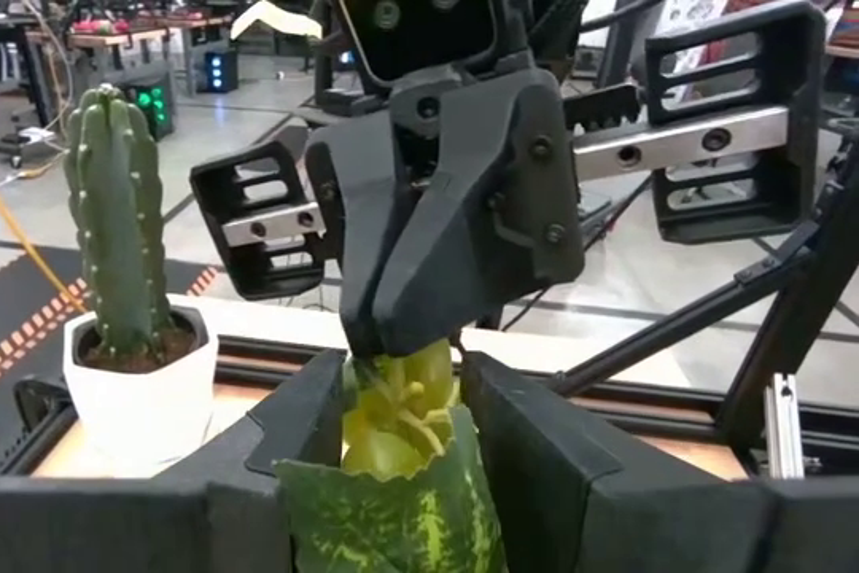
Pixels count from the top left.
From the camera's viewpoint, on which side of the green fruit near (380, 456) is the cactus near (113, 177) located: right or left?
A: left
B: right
A
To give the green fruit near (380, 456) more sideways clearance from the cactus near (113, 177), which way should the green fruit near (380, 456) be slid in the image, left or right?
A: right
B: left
A
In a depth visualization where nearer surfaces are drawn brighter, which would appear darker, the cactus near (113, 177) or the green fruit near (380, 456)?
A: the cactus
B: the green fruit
A
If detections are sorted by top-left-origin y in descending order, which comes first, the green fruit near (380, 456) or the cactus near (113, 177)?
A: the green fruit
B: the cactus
A
